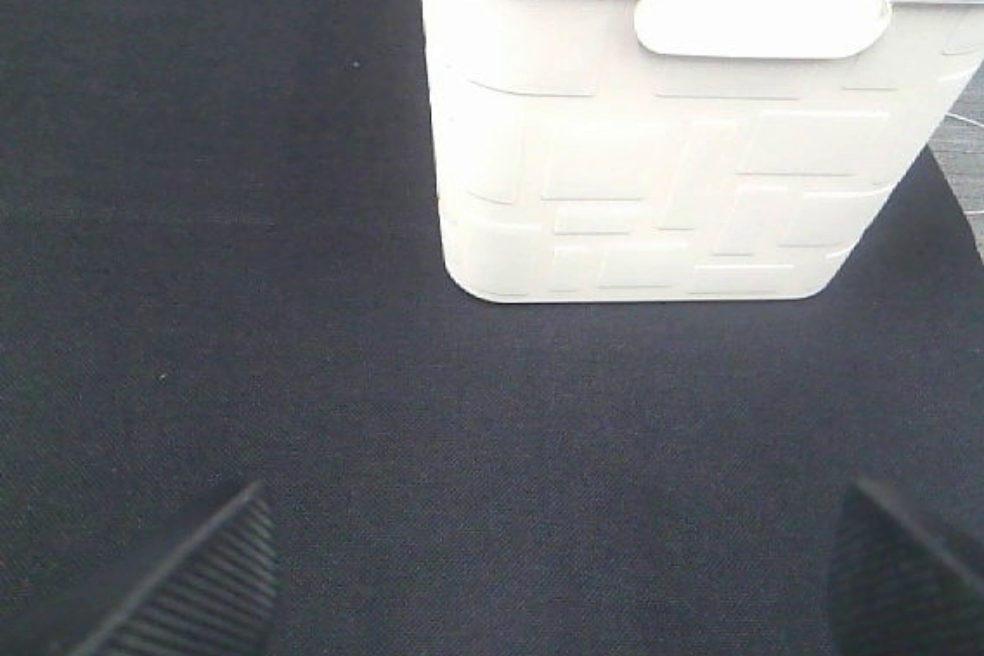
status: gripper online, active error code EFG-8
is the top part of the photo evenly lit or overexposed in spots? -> overexposed in spots
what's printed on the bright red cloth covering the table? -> the cloth is dark, not red, and looks plain
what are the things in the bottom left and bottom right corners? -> they're the dark, ridged fingers of the gripper.
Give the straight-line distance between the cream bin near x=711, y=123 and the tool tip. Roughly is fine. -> About 10 inches
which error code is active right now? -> EFG-8
